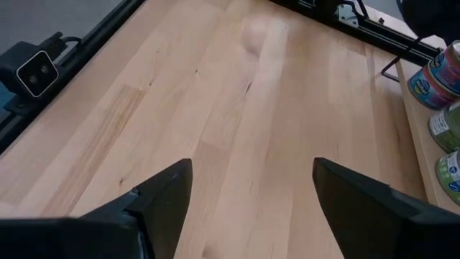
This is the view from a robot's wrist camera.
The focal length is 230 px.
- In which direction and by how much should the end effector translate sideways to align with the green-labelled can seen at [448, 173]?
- Right 0.291 meters.
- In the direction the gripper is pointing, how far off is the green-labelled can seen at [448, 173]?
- Approximately 0.179 meters.
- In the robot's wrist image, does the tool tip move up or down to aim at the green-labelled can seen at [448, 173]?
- Down.
